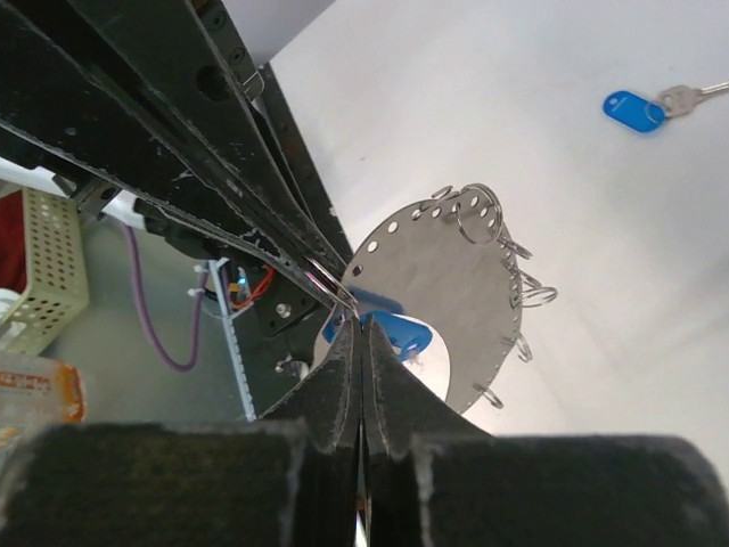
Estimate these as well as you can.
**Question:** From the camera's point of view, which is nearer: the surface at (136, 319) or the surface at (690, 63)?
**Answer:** surface at (690, 63)

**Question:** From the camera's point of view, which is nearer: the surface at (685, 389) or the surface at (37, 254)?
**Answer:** surface at (685, 389)

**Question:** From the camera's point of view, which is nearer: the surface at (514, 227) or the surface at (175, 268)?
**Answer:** surface at (514, 227)

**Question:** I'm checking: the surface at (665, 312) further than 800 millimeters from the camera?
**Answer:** No.

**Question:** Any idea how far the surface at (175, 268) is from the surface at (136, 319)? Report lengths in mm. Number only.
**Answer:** 83

